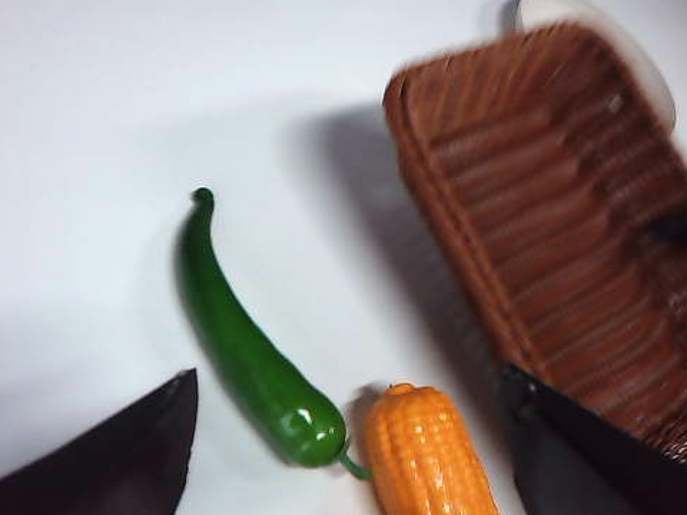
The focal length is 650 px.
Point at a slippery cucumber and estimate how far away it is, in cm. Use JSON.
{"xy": [248, 342], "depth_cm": 31.5}
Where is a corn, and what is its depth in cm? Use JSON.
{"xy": [438, 492], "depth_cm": 29.8}
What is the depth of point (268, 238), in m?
0.387
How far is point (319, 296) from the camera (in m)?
0.383
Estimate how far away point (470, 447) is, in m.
0.317
